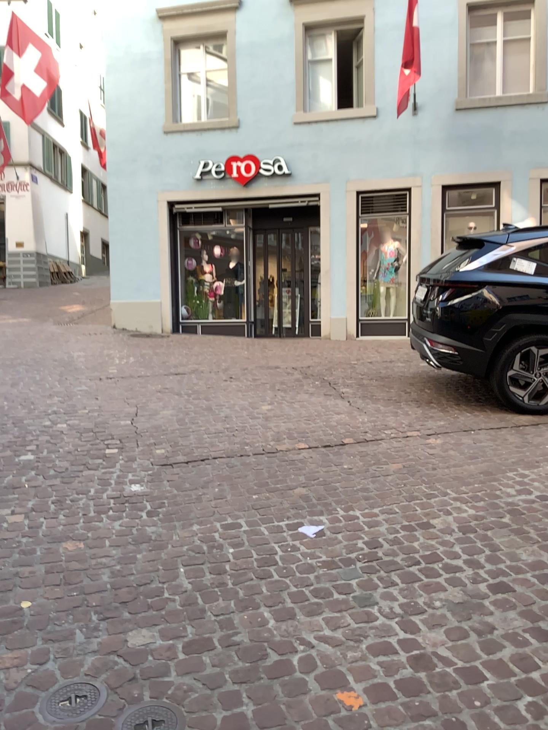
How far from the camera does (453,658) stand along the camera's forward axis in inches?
83.7

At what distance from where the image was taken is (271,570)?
2711mm

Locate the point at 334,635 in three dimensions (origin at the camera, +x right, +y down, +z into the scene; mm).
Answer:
(219, 1016, 2254)

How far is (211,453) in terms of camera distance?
428 cm

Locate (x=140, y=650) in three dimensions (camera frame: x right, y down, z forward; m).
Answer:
(-0.48, 1.03, 2.17)

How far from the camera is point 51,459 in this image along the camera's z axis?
4129mm

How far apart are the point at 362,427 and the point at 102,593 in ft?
9.14

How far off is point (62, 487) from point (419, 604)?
2233 millimetres

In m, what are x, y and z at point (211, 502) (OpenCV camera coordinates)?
(-0.37, 0.80, 3.48)

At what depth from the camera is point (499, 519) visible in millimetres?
3191

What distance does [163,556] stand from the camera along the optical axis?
112 inches

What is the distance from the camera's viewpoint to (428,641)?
7.29ft

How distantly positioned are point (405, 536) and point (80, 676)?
165 cm

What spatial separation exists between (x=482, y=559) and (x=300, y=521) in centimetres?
92

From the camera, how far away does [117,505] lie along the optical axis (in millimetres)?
3424

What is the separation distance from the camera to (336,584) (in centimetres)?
260
